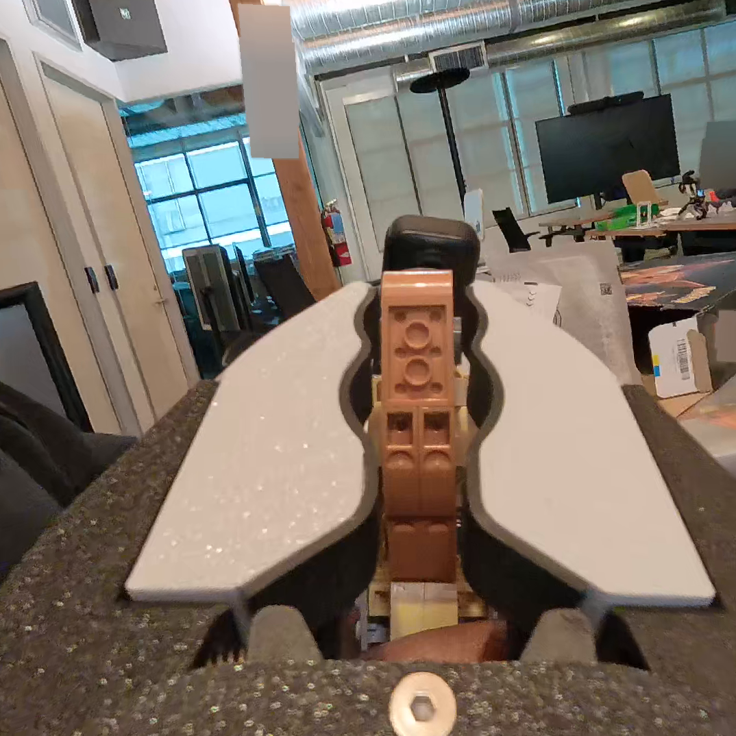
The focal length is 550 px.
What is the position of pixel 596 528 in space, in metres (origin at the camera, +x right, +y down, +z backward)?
(0.030, 0.020, -0.070)

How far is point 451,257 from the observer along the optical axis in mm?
252

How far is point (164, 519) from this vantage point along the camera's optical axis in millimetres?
75

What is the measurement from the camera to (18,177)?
295.8cm

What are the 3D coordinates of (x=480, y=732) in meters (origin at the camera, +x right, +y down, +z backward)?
(0.010, 0.032, -0.050)

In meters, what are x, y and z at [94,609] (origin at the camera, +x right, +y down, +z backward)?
(-0.029, 0.026, -0.066)

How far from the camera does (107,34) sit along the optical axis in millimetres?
3813

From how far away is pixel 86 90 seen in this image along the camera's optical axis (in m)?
3.856

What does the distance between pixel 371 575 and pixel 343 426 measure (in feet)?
0.071

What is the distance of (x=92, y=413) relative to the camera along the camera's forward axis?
10.247 feet

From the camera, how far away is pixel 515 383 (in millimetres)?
93

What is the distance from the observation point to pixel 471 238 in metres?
0.250

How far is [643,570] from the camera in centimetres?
6.5
